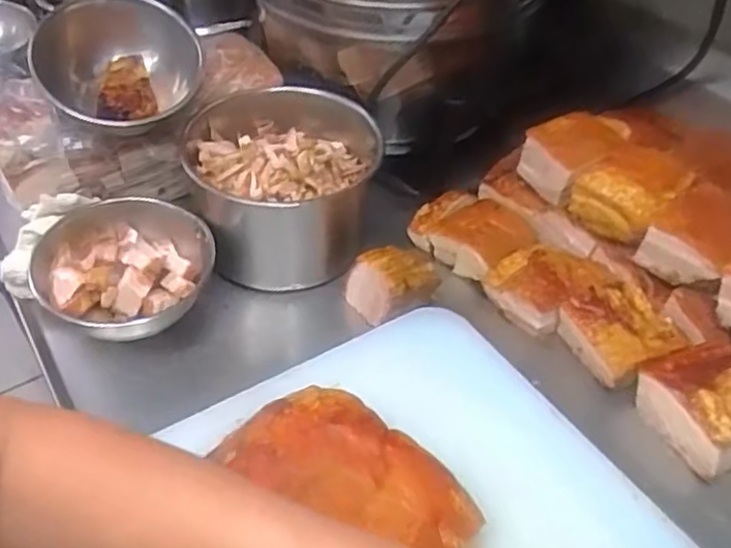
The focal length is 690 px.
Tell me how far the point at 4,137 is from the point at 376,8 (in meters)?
0.380

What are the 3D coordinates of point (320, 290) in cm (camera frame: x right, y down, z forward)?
(-4.8, 1.7, 70.6)

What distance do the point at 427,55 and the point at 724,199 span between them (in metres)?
0.298

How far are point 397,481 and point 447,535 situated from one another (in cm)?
4.4

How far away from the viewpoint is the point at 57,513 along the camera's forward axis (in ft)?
1.016

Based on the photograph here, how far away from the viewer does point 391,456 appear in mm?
486

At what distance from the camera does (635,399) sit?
640 millimetres

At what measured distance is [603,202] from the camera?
683 mm

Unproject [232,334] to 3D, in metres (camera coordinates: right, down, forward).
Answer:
(-0.130, 0.059, 0.659)

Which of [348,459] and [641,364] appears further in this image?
[641,364]

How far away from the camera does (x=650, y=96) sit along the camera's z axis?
2.576ft

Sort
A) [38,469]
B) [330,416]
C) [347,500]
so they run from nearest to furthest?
[38,469]
[347,500]
[330,416]

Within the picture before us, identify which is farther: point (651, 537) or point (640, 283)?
point (640, 283)

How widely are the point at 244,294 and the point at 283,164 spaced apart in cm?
13.5

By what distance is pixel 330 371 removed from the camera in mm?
608

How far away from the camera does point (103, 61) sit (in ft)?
2.299

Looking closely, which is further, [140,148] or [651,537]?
[140,148]

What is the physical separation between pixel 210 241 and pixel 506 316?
292 millimetres

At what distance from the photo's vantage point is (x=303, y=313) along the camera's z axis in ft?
2.257

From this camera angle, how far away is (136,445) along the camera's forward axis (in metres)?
0.326

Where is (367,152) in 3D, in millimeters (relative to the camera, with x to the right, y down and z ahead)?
(-2, -128, 750)

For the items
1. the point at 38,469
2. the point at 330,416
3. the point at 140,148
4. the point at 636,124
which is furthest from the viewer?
the point at 636,124

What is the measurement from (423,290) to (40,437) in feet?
1.323
